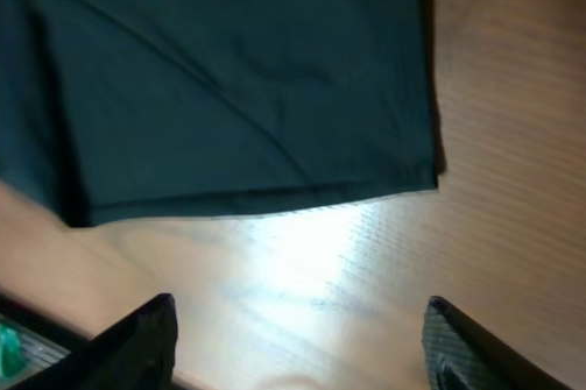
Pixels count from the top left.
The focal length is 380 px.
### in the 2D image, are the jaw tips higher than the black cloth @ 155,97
no

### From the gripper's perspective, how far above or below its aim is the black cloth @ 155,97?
1.3 inches up

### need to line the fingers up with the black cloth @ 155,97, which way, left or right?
left

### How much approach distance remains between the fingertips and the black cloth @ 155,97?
approx. 4.7 inches

